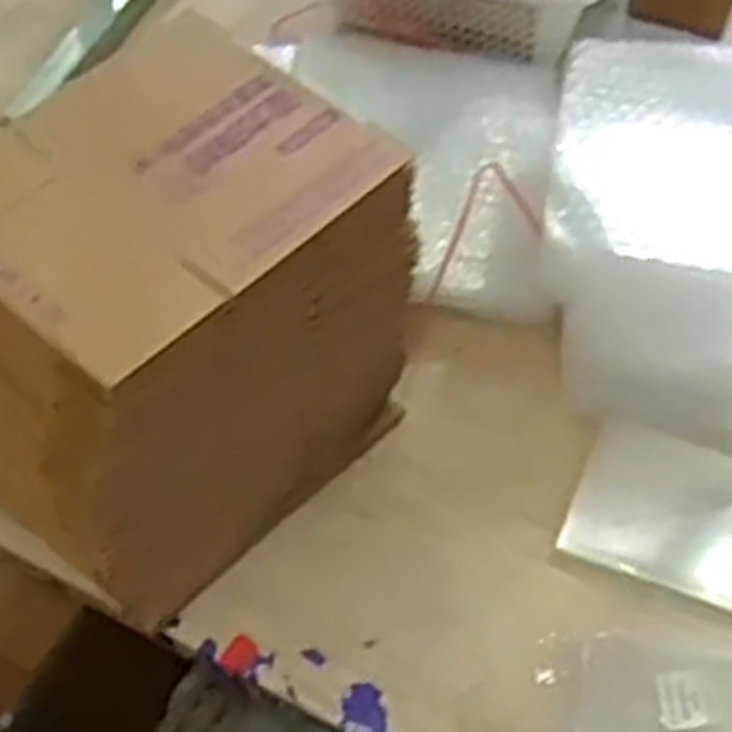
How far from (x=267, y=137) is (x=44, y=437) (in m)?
0.211

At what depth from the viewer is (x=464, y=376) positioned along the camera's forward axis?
0.862 meters

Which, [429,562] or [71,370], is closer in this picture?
[71,370]

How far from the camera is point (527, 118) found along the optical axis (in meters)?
0.957

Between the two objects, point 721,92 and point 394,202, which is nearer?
point 394,202

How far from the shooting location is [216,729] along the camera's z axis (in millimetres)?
1110

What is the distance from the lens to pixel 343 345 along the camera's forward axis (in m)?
0.734

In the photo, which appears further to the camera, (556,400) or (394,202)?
(556,400)

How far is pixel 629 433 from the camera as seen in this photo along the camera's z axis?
81.8cm

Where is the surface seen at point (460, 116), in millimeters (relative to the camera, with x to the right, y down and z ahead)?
(72, -188, 965)

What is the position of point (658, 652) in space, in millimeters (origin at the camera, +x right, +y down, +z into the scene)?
(176, 173, 738)

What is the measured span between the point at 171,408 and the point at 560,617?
278 millimetres

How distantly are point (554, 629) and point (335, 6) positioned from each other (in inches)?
22.66

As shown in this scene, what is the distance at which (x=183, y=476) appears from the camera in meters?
0.692

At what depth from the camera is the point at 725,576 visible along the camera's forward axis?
2.570ft

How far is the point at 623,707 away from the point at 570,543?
113 mm

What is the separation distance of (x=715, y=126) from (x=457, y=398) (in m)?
0.251

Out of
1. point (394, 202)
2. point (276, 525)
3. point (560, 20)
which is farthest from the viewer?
point (560, 20)

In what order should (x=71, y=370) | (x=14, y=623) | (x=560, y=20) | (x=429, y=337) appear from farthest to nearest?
(x=14, y=623) > (x=560, y=20) > (x=429, y=337) > (x=71, y=370)

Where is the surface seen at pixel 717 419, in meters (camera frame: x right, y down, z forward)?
(0.229, 0.035, 0.810)

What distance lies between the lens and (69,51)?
41.08 inches

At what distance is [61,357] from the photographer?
64.5 centimetres

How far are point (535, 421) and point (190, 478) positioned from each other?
0.826ft
